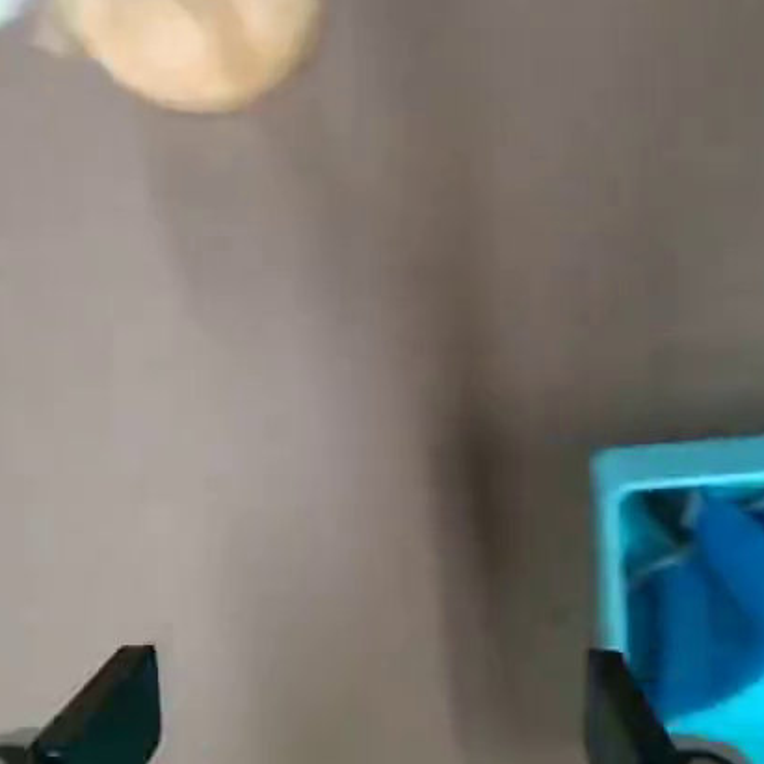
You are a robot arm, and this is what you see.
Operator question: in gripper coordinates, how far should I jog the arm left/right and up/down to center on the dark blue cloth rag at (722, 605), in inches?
7.5 inches to the right, then 3.7 inches down

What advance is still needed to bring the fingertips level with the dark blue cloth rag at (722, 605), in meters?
0.276 meters

